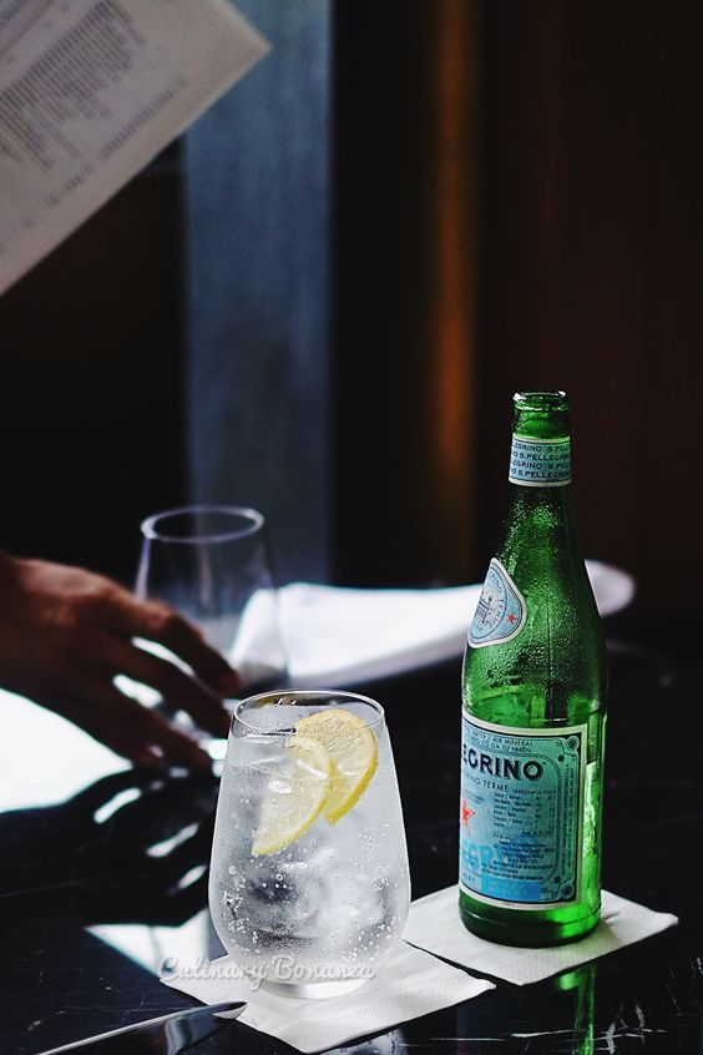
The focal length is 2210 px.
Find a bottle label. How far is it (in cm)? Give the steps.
Position in the image: (521, 814)
Endpoints: (519, 730), (524, 907)
Span in the image = sqrt((524 - 519)^2 + (907 - 730)^2) = 177 px
Physical span: about 7.5 cm
Depth = focal length * physical span / span in the image = 2210 * 7.5 / 177 = 93.6 cm
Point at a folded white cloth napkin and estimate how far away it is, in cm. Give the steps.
Position in the image: (394, 627)
Endpoints: (287, 645), (633, 587)
Span in the image = sqrt((633 - 287)^2 + (645 - 587)^2) = 351 px
Physical span: about 20.5 cm
Depth = focal length * physical span / span in the image = 2210 * 20.5 / 351 = 129.1 cm
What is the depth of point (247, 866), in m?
0.90
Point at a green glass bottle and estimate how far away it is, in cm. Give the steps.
Position in the image: (534, 710)
Endpoints: (526, 942), (541, 392)
Span in the image = sqrt((541 - 526)^2 + (942 - 392)^2) = 550 px
Physical span: about 23.8 cm
Depth = focal length * physical span / span in the image = 2210 * 23.8 / 550 = 95.6 cm
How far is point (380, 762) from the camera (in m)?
0.91
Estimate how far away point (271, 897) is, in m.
0.89
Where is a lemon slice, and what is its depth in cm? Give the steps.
Position in the image: (293, 796)
Endpoints: (259, 856), (319, 741)
Span in the image = sqrt((319 - 259)^2 + (856 - 741)^2) = 130 px
Physical span: about 5.2 cm
Depth = focal length * physical span / span in the image = 2210 * 5.2 / 130 = 88.4 cm
